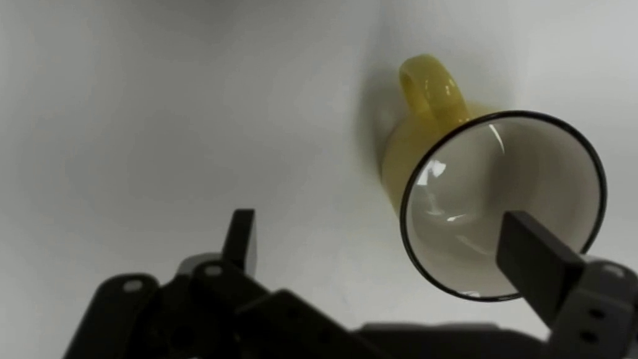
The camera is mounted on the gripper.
How far would I have to move to get from the cup at (x=484, y=188) to the point at (x=88, y=72) in a straight line? Give it in cm.
about 26.3cm
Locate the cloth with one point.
not found
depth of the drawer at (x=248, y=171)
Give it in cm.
no drawer in this image
